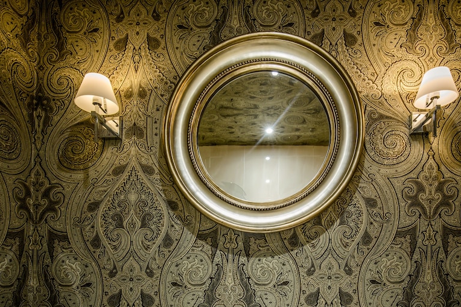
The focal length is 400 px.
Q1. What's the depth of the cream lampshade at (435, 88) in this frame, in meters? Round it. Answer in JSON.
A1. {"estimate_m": 1.30}

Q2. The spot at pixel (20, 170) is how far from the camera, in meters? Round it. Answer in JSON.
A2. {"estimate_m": 1.41}

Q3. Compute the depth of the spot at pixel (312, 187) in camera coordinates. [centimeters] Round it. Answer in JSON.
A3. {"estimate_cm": 141}

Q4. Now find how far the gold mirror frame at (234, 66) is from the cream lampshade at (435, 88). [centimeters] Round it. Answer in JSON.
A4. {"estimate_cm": 68}

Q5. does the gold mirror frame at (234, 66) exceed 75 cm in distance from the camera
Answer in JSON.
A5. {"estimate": true}

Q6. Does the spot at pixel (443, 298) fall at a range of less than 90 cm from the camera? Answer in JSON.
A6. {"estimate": false}

